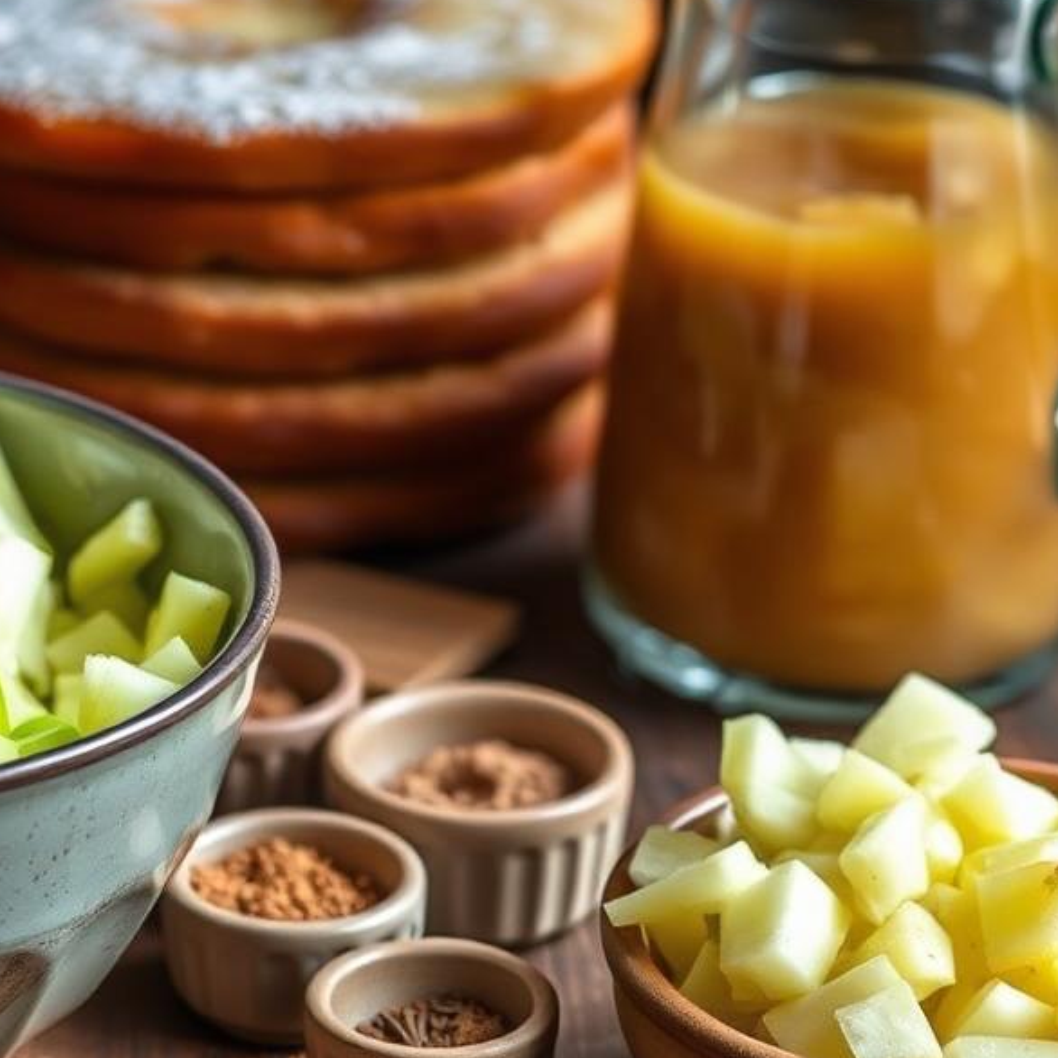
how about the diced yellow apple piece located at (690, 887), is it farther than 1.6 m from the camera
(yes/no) no
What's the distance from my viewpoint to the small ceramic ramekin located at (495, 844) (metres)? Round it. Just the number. 0.98
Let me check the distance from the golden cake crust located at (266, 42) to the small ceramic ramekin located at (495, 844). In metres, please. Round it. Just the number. 0.33
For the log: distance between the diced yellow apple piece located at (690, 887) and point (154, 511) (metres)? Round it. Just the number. 0.17
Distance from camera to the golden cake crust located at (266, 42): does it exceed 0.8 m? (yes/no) yes
